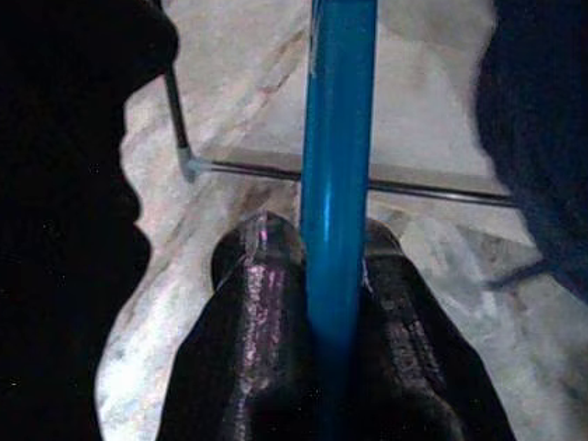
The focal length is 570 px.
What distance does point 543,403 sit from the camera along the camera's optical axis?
68.3 cm

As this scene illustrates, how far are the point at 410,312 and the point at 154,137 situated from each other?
0.861m

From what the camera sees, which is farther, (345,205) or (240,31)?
(240,31)

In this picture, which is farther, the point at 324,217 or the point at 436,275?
the point at 436,275

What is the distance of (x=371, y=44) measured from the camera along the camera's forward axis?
68 millimetres

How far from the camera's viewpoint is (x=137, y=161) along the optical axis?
0.874 metres

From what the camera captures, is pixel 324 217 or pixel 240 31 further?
pixel 240 31

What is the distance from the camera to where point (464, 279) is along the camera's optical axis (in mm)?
742

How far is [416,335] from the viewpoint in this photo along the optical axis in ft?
0.213

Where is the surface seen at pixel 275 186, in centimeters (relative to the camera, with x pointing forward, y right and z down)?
(83.7, -2.9, -4.9)

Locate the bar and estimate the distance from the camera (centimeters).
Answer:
(345, 76), 6.8 centimeters

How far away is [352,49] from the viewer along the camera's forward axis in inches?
2.67

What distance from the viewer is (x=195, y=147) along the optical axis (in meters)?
0.865

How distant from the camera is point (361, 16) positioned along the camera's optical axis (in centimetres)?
6.8

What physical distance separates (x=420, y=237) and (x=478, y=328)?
0.450 ft

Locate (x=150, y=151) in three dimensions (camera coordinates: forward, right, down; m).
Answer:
(0.877, -0.224, -0.107)
